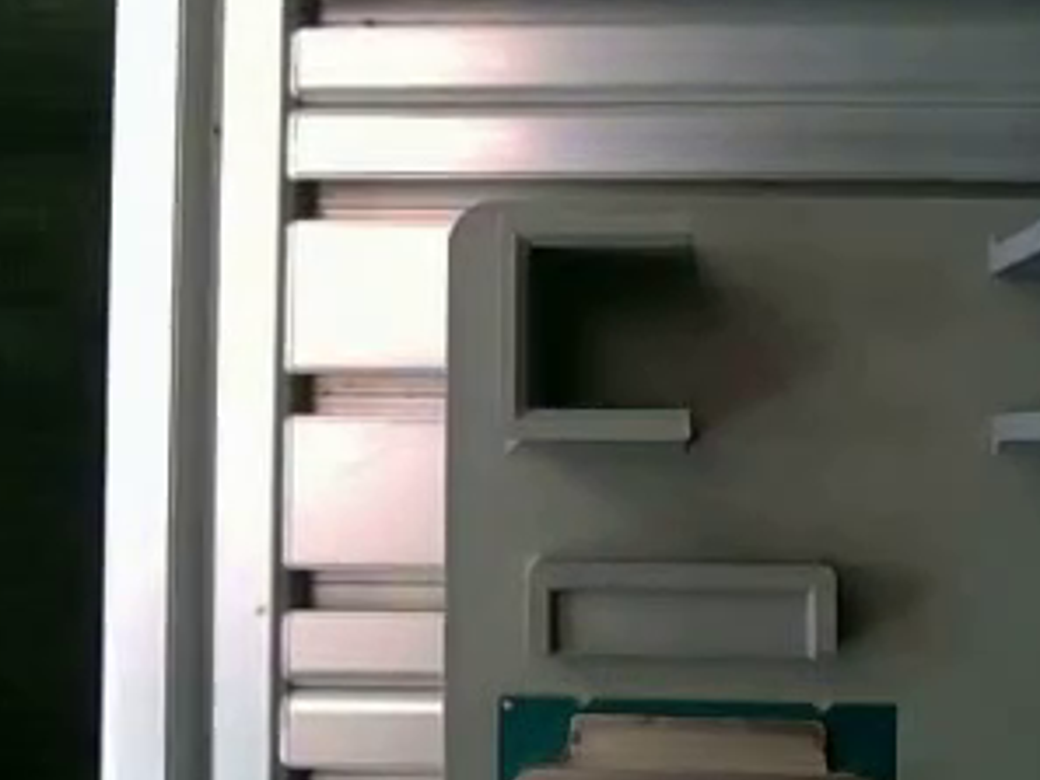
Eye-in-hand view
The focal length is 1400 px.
Pulling the fixture plate located at [968, 554] toward the side edge of the photo it's farthest from: right or left? -> left
Would the centre of the photo get closer to the shallow rectangular pocket block located at [677, 613] if the shallow rectangular pocket block located at [677, 613] were nudged slightly rightward? -> no
